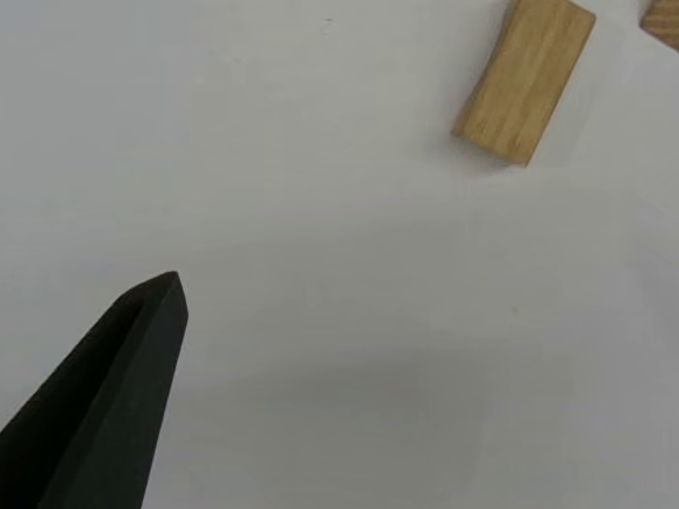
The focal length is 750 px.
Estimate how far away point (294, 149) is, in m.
0.302
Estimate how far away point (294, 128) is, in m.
0.300
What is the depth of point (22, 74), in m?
0.288
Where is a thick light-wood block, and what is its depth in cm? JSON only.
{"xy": [544, 29], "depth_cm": 26.9}
